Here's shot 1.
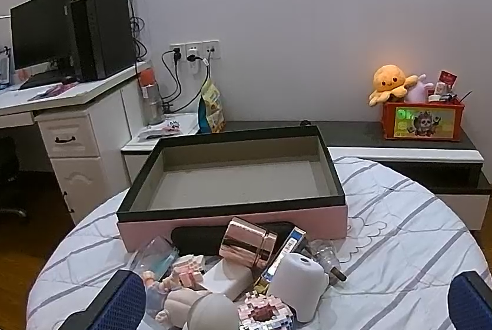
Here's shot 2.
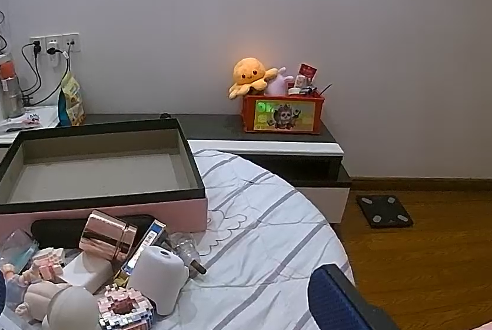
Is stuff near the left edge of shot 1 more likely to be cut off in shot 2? yes
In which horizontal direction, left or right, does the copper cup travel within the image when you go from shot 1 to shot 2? left
